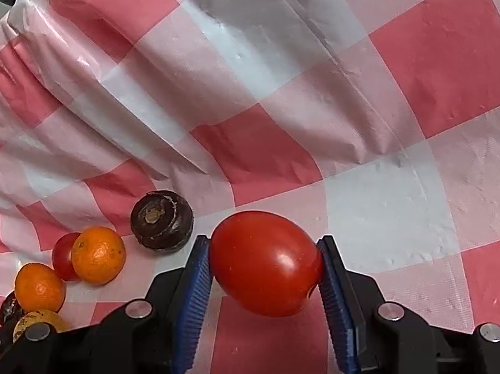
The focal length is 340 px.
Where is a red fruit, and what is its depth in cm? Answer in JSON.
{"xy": [266, 263], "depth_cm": 10.5}
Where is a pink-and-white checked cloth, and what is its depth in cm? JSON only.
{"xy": [417, 28], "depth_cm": 12.0}
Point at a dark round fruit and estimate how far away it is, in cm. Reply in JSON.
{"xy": [161, 220], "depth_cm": 19.7}
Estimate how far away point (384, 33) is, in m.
0.125
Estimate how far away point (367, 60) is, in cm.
13.3
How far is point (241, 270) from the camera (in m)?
0.106
